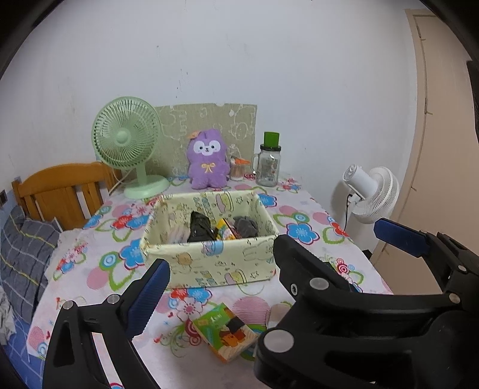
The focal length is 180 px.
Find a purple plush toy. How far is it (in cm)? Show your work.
Location: (207, 159)
Edge pixels: (188, 160), (227, 157)
Size in the image = √((227 - 188)² + (160 - 157)²) = 39 px
Real size ≈ 13.2 cm
Distance from the camera = focal length · real size / size in the image = 180 · 13.2 / 39 = 60.9 cm
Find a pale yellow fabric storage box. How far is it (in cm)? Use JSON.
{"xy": [209, 263], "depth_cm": 24.2}
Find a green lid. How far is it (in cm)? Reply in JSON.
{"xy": [271, 139], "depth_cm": 56.4}
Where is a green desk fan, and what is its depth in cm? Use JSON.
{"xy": [129, 143], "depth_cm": 40.6}
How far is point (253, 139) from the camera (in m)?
0.686
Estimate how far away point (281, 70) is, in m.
0.553
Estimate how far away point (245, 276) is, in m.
0.275
